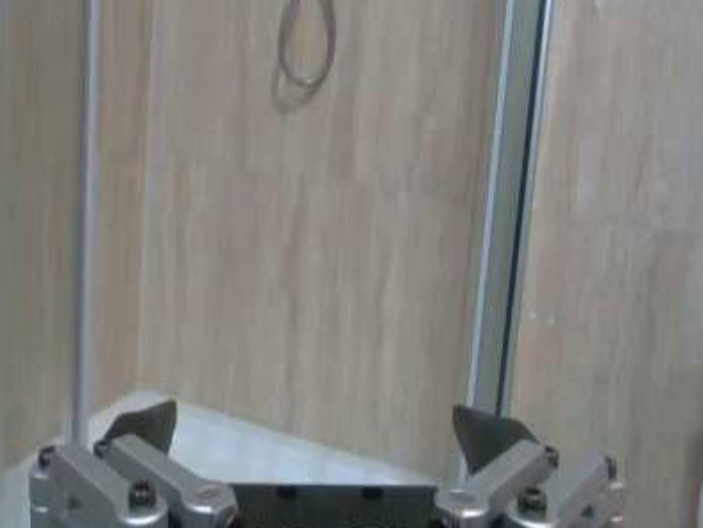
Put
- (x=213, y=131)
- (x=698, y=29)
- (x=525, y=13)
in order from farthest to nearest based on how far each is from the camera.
(x=213, y=131) → (x=698, y=29) → (x=525, y=13)

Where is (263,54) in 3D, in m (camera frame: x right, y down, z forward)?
(-0.193, -0.343, 1.243)

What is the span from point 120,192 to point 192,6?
1.158ft

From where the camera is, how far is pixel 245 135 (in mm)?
1264

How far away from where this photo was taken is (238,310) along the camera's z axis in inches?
51.18

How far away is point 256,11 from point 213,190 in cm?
31.0

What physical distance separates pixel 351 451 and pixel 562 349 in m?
0.452

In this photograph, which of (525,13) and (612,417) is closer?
(525,13)

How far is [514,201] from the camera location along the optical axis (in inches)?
31.94

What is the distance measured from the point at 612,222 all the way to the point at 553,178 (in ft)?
0.395

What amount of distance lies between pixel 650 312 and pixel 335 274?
0.593 metres

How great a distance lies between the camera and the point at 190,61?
1.276 m

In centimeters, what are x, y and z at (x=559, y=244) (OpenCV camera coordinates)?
(39.1, -3.1, 116.4)

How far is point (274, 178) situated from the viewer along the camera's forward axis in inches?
49.52

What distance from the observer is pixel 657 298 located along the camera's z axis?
1138 mm

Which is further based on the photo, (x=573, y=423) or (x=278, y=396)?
(x=278, y=396)

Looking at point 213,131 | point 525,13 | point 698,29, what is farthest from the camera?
point 213,131

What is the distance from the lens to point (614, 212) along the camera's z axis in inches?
44.91

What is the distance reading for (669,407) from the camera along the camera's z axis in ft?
3.767

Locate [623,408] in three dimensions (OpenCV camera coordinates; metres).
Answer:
(0.504, 0.201, 1.167)

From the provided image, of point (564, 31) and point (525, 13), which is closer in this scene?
point (525, 13)

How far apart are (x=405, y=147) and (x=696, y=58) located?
1.717ft

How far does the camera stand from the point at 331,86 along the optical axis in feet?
4.005
